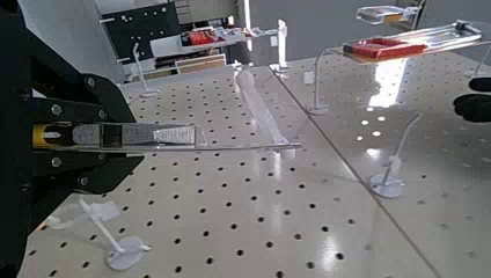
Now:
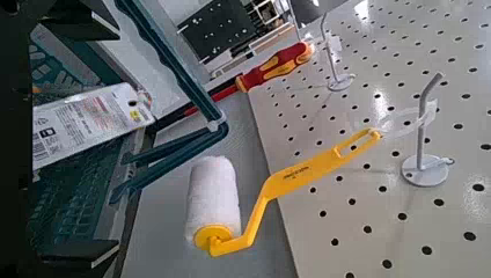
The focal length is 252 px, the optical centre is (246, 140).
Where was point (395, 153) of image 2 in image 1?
[124, 229]
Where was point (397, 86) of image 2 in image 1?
[172, 164]
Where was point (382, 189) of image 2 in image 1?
[89, 264]
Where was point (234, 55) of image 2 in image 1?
[158, 66]
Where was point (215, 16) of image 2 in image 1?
[148, 22]
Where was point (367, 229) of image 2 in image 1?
out of view
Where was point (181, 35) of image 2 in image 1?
[103, 25]
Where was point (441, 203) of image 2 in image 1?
out of view
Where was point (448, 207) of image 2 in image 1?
out of view
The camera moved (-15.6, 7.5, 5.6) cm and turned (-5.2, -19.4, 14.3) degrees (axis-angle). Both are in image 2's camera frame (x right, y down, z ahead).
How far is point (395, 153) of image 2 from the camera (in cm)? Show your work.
Match in image 1: (124, 229)
Lens distortion: small
With the camera's turn undone = (124, 229) rotated by (5.2, 19.4, -14.3) degrees = (238, 212)
Parallax in x = 238 - 395 = -157 px
Pixels from centre = 238 - 246 = -8 px
Depth = (focal length * move right - pixels from centre * move ahead) / parallax = (252 * (-15.6) - (-8) * 5.6) / (-157) = (-3931.2 - (-44.8)) / (-157) = -3886.4 / (-157) = 24.8 cm
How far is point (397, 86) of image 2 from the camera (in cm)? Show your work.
Match in image 1: (172, 164)
Lens distortion: small
With the camera's turn undone = (172, 164) rotated by (5.2, 19.4, -14.3) degrees = (264, 147)
Parallax in x = 264 - 397 = -133 px
Pixels from centre = 264 - 246 = 18 px
Depth = (focal length * move right - pixels from centre * move ahead) / parallax = (252 * (-15.6) - 18 * 5.6) / (-133) = (-3931.2 - 100.8) / (-133) = -4032 / (-133) = 30.3 cm
